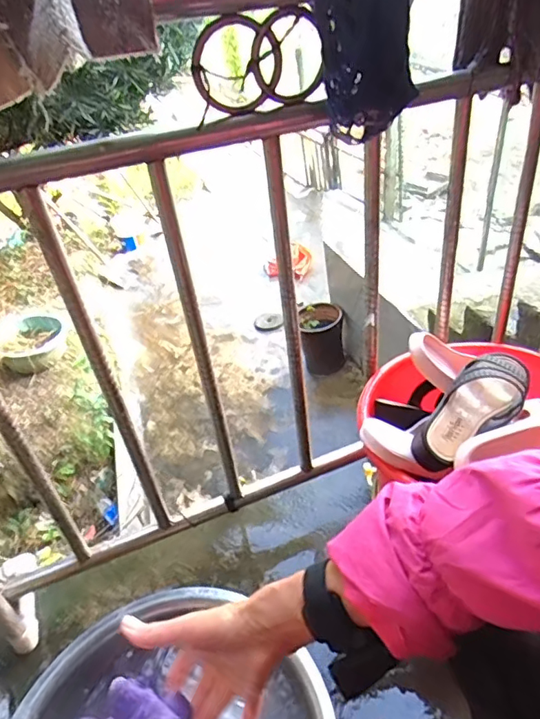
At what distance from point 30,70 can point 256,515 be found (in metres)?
0.851

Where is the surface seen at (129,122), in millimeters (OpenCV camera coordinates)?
(-427, -722, 1554)

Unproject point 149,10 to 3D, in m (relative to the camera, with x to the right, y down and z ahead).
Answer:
(-0.103, -0.299, 0.430)

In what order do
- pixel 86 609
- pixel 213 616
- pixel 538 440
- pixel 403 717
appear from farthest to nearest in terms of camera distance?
pixel 86 609 > pixel 403 717 > pixel 538 440 > pixel 213 616

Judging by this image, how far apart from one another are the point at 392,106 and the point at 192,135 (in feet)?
0.772

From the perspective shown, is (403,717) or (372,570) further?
(403,717)

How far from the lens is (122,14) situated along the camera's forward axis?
42.4 centimetres

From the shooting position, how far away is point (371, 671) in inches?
16.61

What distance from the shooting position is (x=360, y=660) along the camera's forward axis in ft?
1.390

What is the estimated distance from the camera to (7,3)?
0.400m

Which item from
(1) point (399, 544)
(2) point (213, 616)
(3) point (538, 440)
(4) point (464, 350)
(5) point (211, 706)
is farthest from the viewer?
(4) point (464, 350)

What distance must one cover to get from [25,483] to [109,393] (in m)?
2.195

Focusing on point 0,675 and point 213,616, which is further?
point 0,675

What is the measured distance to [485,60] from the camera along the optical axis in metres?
0.621

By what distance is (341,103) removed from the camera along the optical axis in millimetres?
534

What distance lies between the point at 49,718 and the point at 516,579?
2.302ft

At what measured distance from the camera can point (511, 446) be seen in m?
0.624

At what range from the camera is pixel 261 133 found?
55.8cm

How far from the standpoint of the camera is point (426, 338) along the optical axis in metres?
0.812

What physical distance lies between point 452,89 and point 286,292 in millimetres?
329

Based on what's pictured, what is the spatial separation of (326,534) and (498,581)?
71.3cm

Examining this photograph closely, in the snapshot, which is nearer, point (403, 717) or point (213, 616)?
point (213, 616)

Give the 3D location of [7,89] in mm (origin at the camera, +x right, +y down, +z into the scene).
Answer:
(-217, -224, 427)
